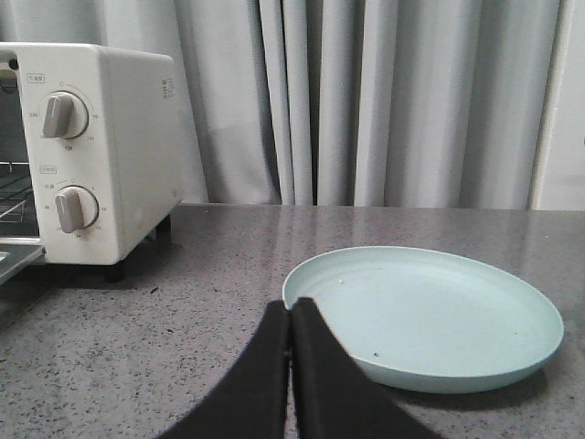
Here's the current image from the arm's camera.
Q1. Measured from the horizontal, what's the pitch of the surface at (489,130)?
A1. ~89 degrees

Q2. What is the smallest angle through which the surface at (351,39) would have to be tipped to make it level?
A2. ~87 degrees

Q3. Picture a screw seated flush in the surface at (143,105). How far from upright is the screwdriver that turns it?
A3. ~89 degrees

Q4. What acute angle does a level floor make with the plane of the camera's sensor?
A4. ~73 degrees

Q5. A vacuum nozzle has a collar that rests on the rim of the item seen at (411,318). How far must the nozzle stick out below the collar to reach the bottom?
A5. ~0.9 in

